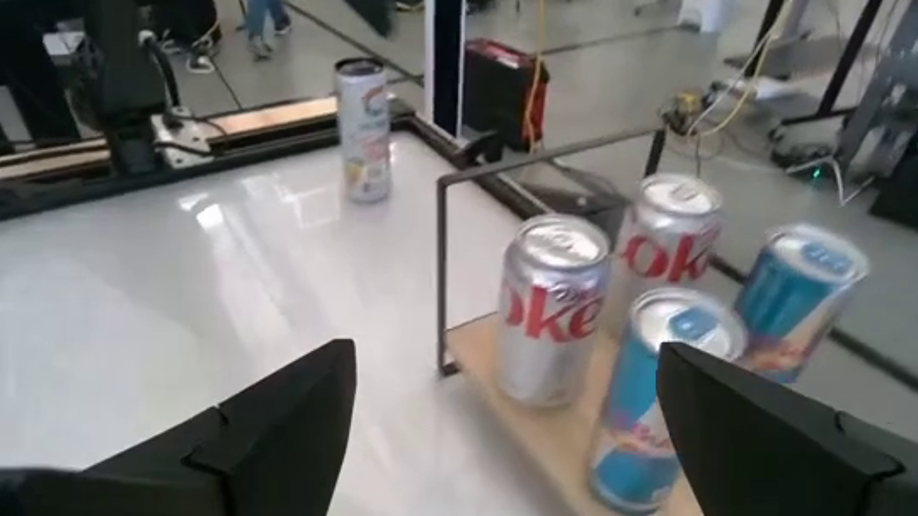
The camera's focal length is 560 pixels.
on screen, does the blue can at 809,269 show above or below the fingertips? The blue can at 809,269 appears above the fingertips in the photo.
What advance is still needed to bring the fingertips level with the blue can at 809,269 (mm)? Looks like 188 mm.
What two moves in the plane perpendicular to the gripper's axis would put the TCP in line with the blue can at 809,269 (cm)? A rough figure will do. Move 18 cm to the right and 5 cm down.
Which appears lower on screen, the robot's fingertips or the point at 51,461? In the photo, the point at 51,461 appears lower than the robot's fingertips.
